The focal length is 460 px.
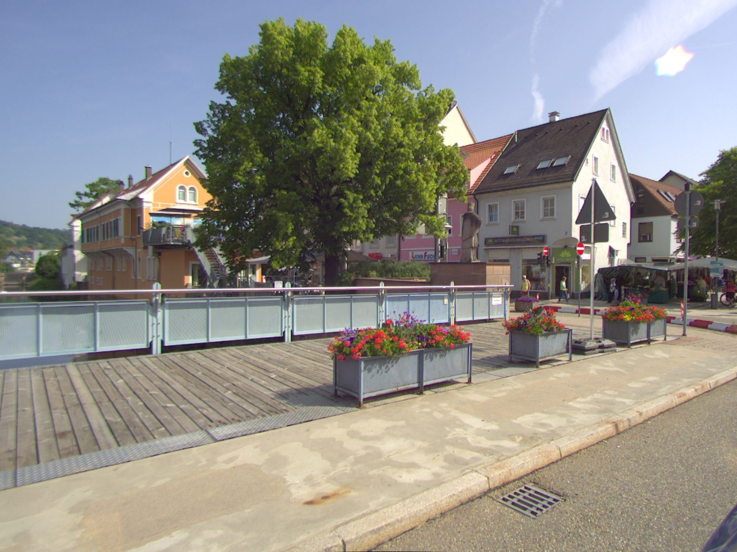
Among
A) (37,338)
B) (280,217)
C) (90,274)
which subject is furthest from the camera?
(90,274)

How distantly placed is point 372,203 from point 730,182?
2379 cm

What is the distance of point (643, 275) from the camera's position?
33.3m

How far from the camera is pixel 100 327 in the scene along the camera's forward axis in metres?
6.97

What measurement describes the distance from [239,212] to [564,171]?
2137 cm

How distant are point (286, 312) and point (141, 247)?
3846 cm

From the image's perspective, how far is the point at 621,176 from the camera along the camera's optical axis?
34788mm

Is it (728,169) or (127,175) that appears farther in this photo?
(127,175)

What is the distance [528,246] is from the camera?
31165 millimetres

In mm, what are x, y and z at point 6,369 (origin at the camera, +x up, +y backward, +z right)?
(-1176, -6211, -4702)

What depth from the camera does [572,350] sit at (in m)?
7.88

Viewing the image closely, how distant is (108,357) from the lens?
6.99 meters

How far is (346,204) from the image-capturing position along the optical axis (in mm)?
18224

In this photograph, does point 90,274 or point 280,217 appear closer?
point 280,217

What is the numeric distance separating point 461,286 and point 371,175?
716cm

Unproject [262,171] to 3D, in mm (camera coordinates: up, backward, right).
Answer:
(4191, -19165, -4385)

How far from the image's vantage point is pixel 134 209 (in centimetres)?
4416

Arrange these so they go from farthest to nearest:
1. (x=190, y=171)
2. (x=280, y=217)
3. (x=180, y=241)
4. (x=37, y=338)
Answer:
(x=190, y=171) → (x=180, y=241) → (x=280, y=217) → (x=37, y=338)

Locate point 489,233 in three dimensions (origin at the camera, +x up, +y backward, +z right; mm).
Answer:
(3096, -33924, 9119)

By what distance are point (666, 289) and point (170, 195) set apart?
4083cm

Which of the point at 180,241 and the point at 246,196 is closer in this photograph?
the point at 246,196

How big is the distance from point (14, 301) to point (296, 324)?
4219mm

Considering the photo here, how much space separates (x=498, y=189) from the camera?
107ft
